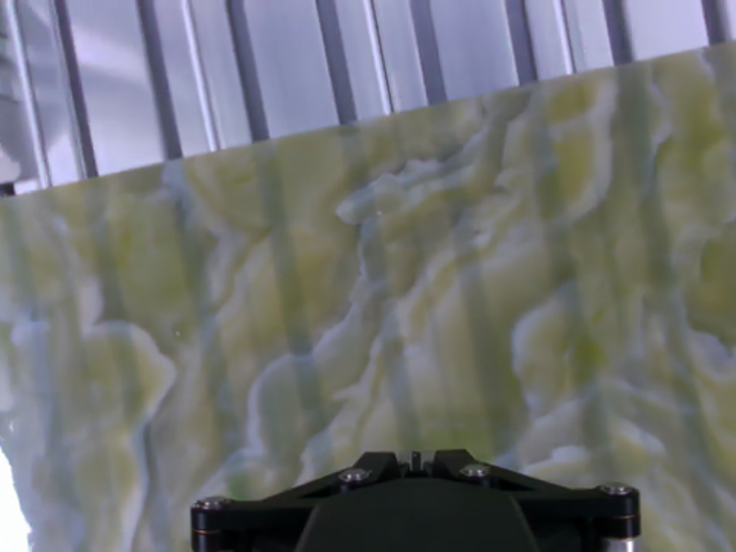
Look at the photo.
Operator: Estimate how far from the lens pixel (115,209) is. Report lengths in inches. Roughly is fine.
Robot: 13 inches
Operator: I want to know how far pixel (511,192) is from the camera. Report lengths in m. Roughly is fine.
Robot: 0.29 meters
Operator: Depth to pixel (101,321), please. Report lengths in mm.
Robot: 324 millimeters
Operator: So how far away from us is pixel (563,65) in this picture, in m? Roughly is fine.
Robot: 0.29 meters
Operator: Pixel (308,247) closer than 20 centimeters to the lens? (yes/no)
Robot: No
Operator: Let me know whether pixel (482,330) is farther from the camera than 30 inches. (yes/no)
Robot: No
